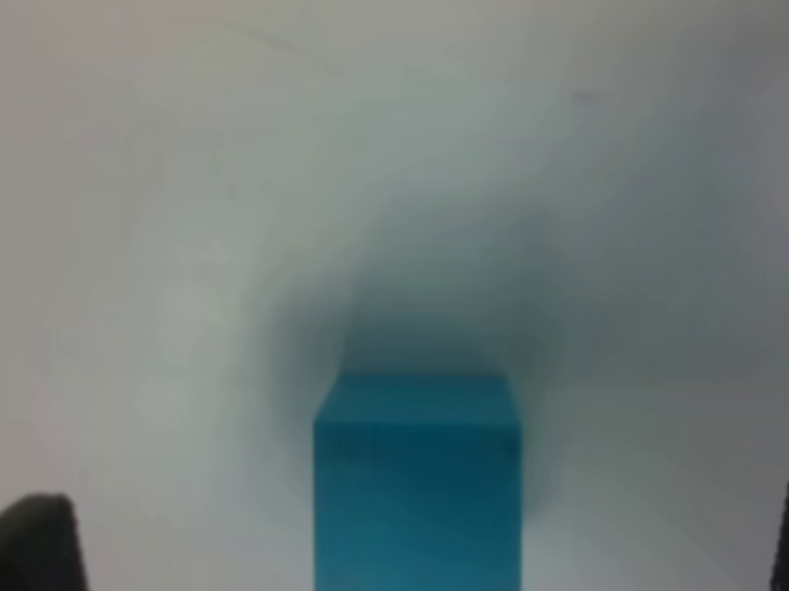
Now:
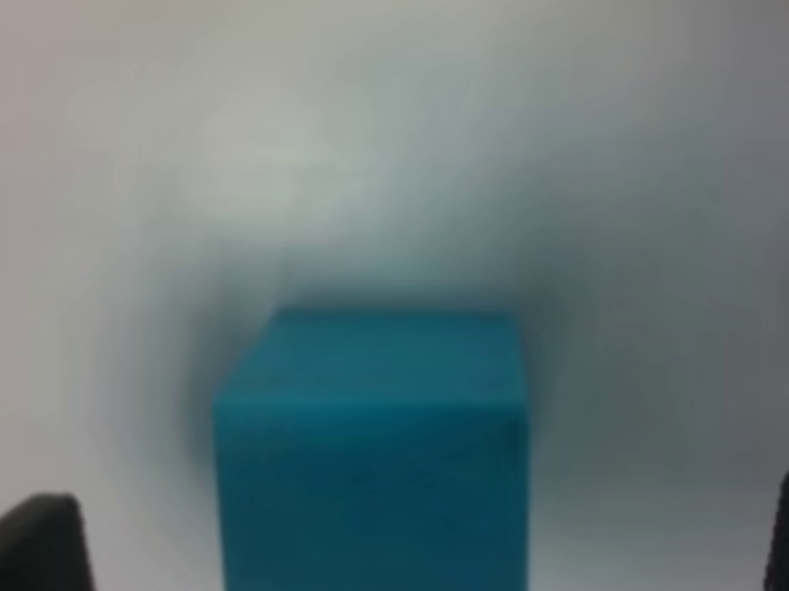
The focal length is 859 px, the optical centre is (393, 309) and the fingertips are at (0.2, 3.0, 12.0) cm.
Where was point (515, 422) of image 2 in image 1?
[512, 437]
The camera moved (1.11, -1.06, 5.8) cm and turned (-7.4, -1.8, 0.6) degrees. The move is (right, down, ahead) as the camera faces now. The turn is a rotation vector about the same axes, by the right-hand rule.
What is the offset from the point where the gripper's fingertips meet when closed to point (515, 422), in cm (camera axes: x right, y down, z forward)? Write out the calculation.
Match in image 1: (512, 437)
Lens distortion: small
Without the rotation = (512, 437) rotated by (7.4, 1.8, -0.6) degrees = (539, 324)
Parallax in y = 324 − 422 = -98 px
Pixels from centre = 324 − 309 = 15 px
Depth = (focal length × move down − pixels from centre × move ahead) / parallax = (859 × (-1.06) − 15 × 5.8) / (-98) = (-910.54 − 87) / (-98) = -997.54 / (-98) = 10.2 cm
Right of the camera = (x − centre x) × depth / focal length = (515 − 393) × 10.2 / 859 = 1.4 cm
Down from the camera = (y − centre y) × depth / focal length = (422 − 309) × 10.2 / 859 = 1.3 cm
From the fingertips = (right, down, depth) − fingertips = (1.4, 1.3, 10.2) − (0.2, 3.0, 12.0) = (1.2, -1.7, -1.8) cm
If I closed now, would that point be between the fingertips? no
